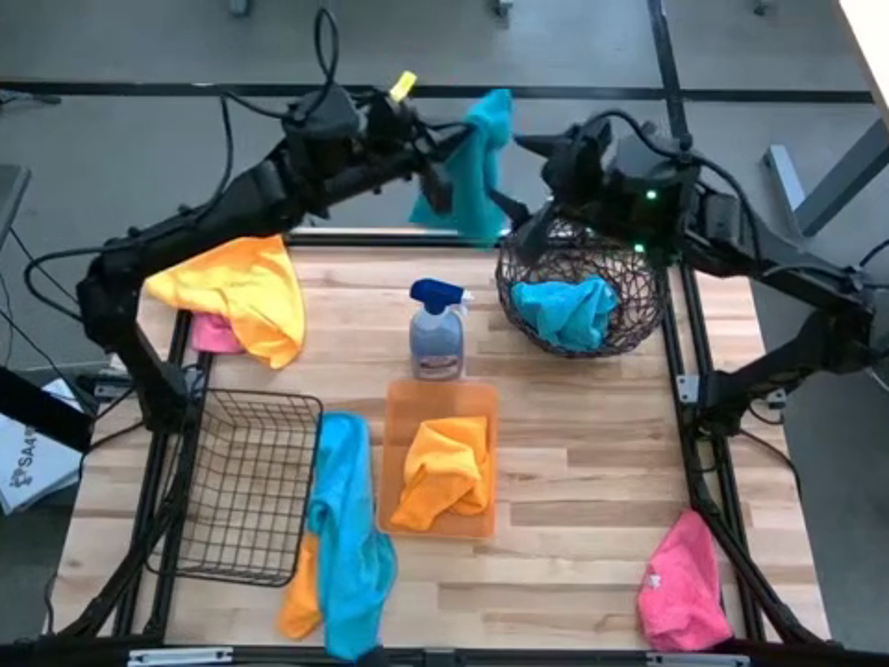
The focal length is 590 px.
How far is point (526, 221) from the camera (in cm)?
63.1
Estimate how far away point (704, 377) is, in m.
0.93
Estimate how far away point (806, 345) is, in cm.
73.0
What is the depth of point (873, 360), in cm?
67.5
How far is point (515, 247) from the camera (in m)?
0.63
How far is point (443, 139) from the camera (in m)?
0.69
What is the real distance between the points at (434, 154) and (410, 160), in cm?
2.8
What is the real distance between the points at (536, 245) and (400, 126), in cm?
19.2
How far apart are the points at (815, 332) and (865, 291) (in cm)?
10.8
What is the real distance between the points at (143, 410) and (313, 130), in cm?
60.4
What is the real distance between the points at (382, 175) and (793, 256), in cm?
44.2
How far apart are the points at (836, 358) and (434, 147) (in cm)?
51.8
